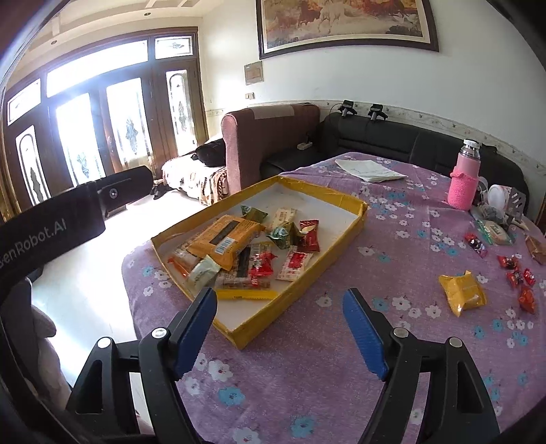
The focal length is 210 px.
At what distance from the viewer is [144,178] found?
0.102 meters

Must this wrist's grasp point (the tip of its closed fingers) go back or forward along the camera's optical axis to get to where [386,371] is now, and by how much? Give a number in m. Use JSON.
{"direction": "back", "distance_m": 0.074}

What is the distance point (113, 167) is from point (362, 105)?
310.0cm

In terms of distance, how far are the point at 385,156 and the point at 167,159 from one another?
297.6cm

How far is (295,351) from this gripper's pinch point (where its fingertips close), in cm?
10.7

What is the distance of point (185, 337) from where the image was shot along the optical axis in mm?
69

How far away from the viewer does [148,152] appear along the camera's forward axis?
2514 mm

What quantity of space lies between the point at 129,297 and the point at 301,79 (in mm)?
2310

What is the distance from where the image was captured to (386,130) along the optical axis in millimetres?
1313

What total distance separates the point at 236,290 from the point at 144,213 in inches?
98.91

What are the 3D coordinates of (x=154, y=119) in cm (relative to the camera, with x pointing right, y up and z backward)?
(-182.3, 169.6, -235.4)

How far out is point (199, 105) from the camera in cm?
279.5

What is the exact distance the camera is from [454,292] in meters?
0.200

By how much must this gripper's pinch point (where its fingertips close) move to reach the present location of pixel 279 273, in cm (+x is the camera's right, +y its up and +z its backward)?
(0.0, -1.5, -14.7)

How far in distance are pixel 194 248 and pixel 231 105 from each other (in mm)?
3015

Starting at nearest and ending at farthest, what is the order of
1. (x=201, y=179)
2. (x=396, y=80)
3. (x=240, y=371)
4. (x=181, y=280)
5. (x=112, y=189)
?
(x=112, y=189) → (x=240, y=371) → (x=181, y=280) → (x=396, y=80) → (x=201, y=179)

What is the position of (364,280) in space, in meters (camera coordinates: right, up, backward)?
(0.119, -0.063, -0.269)

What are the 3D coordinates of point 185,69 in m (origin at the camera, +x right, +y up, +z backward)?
(-1.462, 2.598, -2.298)

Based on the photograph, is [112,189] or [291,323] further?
[291,323]

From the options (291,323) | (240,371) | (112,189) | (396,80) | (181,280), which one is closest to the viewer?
(112,189)

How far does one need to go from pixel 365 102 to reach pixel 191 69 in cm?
275.9

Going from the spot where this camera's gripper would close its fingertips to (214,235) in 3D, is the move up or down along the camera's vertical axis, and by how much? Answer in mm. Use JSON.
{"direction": "up", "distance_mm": 36}

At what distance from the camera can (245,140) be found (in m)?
1.356

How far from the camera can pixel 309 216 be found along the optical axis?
39.8 centimetres

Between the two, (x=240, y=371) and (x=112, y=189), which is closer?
(x=112, y=189)

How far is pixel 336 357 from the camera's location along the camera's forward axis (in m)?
0.184

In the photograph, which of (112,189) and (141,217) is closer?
(112,189)
